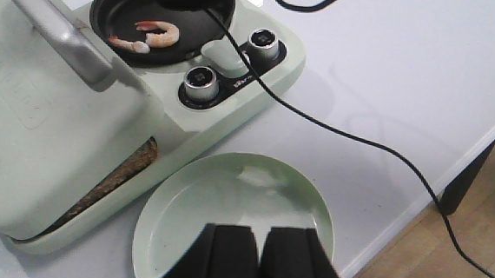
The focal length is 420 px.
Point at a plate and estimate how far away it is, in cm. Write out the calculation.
Location: (253, 190)
Edge pixels: (136, 230), (322, 198)
Size in the image = sqrt((322 - 136)^2 + (230 - 198)^2) = 189 px
Physical size ≈ 17.8 cm
Distance = focal length * physical size / size in the image = 420 * 17.8 / 189 = 39.6 cm
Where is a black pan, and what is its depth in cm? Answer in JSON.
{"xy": [117, 8], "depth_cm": 51.7}
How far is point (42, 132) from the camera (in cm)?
34.2
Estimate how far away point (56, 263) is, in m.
0.403
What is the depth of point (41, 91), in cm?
35.8
